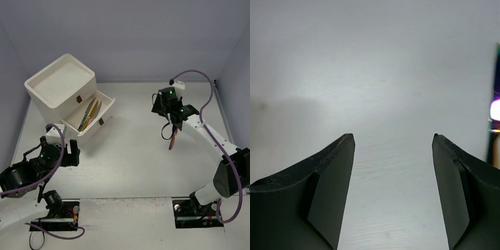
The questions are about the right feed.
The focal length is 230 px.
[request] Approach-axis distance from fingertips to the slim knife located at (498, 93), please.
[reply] approx. 13.4cm
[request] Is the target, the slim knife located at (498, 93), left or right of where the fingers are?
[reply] right
